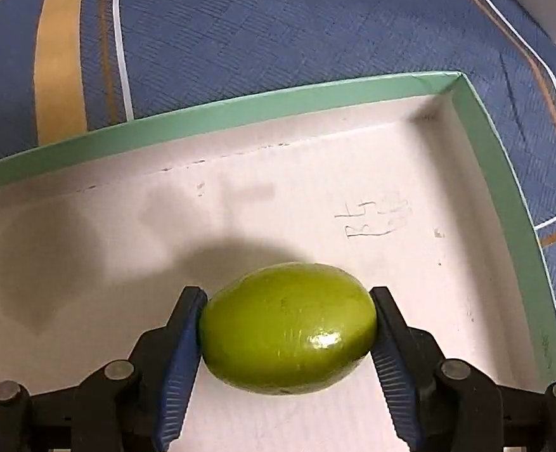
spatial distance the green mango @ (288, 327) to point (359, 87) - 3 inches
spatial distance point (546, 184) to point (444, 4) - 4 inches
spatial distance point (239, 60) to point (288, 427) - 6 inches
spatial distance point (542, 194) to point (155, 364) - 6 inches
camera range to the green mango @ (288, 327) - 4 inches
